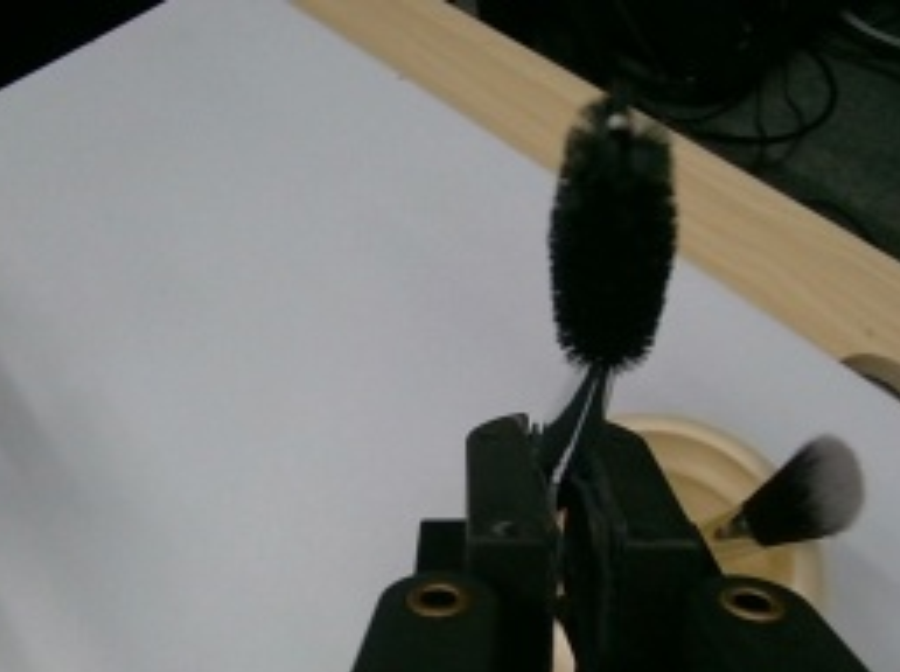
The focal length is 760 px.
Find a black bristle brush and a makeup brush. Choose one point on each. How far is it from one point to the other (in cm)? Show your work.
Black bristle brush: pixel (614, 218), depth ≈ 8.1 cm
Makeup brush: pixel (800, 509), depth ≈ 20.7 cm
Gap in the image plane ≈ 8.7 cm
Depth gap = 20.7 - 8.1 = 12.6 cm
Straight-line distance = sqrt(gap in the image plane^2 + depth gap^2) = sqrt(8.7^2 + 12.6^2) = 15.3 cm
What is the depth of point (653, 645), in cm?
7.8
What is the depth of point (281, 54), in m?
0.52
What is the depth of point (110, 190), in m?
0.47
